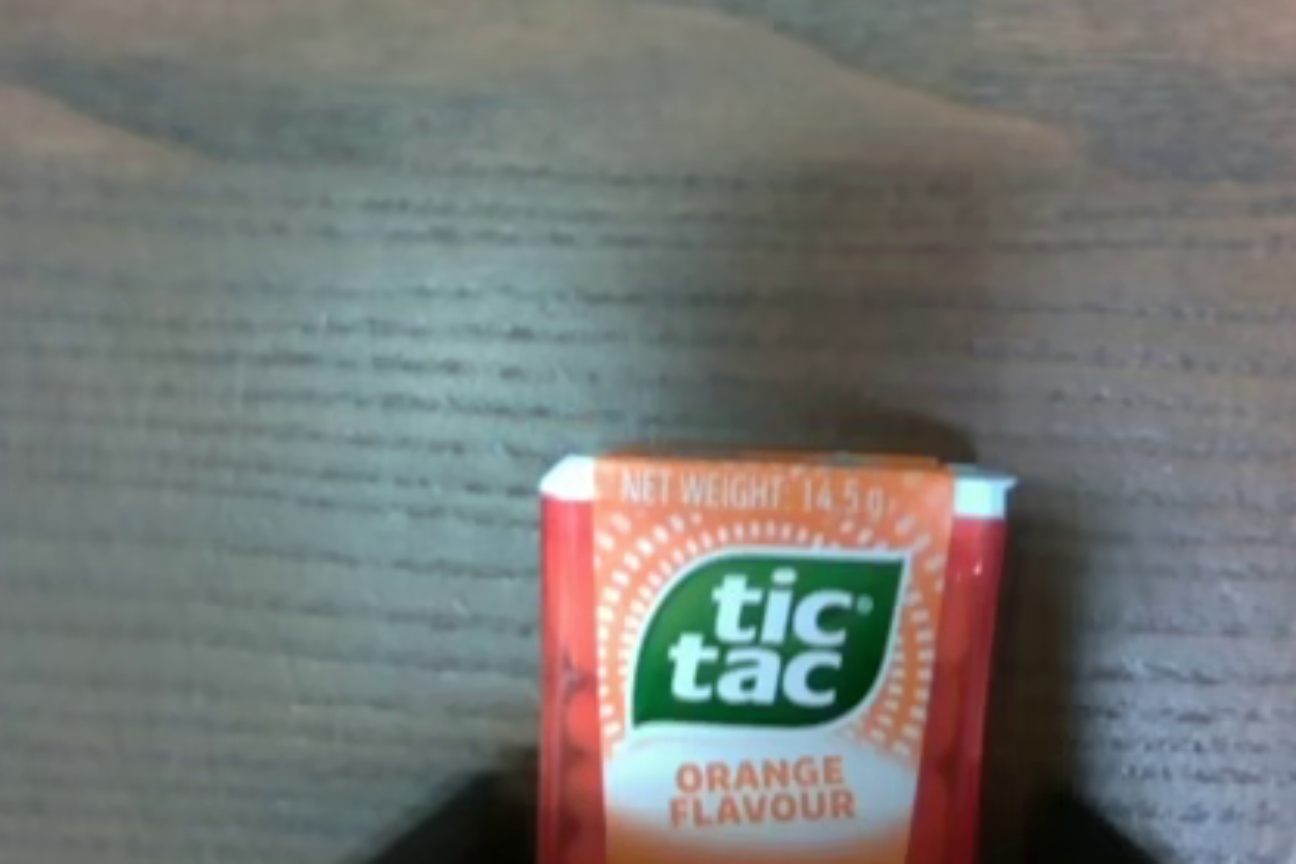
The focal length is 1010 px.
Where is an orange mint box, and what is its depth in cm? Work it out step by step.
Location: (769, 579)
Edges: (543, 738), (981, 742)
Size in pixels = √((981 - 543)² + (742 - 738)²) = 438 px
Physical size ≈ 3.6 cm
Distance from the camera = focal length × physical size / size in pixels = 1010 × 3.6 / 438 = 8.3 cm
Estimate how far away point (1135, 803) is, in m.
0.100
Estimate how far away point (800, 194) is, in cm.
9.6
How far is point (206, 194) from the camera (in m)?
0.097
